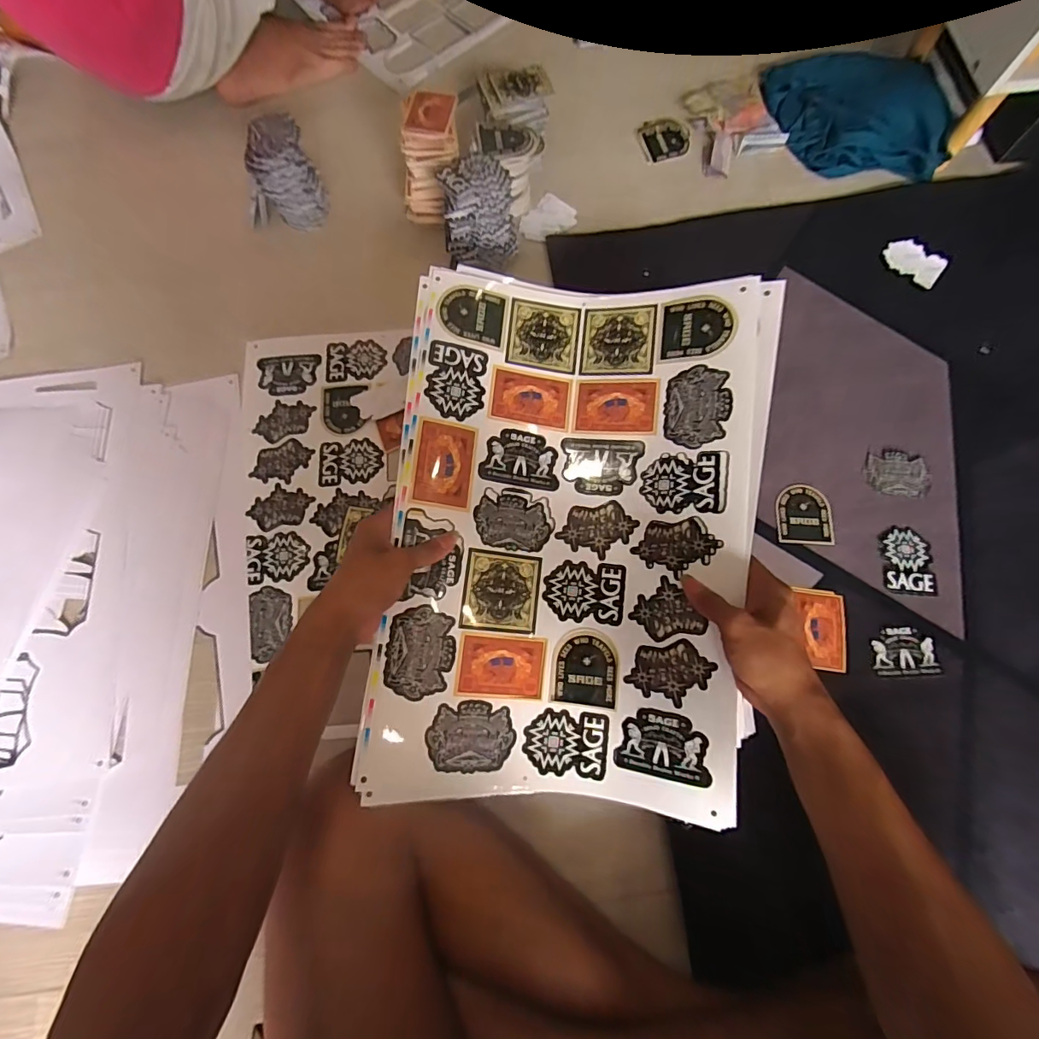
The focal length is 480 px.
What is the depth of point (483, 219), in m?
0.557
